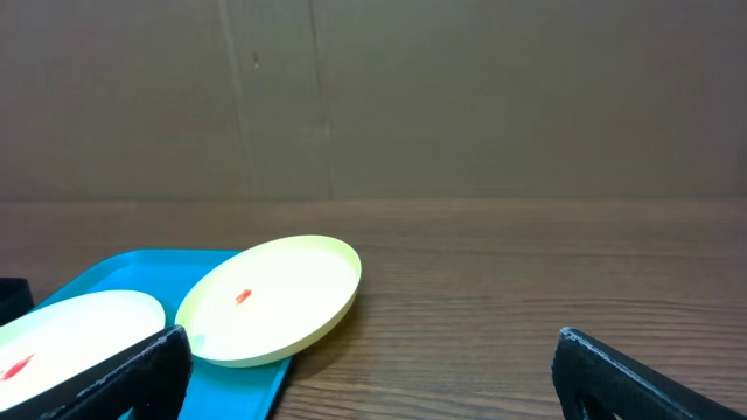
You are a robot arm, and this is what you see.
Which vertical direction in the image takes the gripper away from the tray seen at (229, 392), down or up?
Up
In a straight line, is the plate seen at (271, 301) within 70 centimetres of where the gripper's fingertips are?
Yes
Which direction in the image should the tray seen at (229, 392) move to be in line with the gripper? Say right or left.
Right
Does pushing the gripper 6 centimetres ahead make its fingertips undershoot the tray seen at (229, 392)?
Yes
